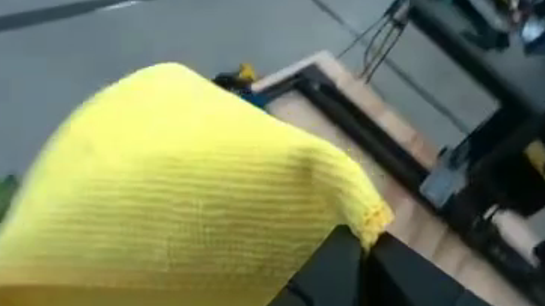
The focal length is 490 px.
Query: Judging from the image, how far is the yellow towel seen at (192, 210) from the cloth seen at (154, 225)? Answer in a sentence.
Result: The vector from the yellow towel seen at (192, 210) to the cloth seen at (154, 225) has a length of 0.009m.
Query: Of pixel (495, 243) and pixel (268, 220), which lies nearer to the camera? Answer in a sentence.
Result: The nearer to the camera, of pixel (495, 243) and pixel (268, 220), is pixel (268, 220).
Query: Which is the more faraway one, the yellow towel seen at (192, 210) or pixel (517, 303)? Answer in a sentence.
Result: In this photo, of the yellow towel seen at (192, 210) and pixel (517, 303), the more distant one is pixel (517, 303).
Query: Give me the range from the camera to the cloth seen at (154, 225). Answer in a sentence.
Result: The range from the camera to the cloth seen at (154, 225) is 0.113m.
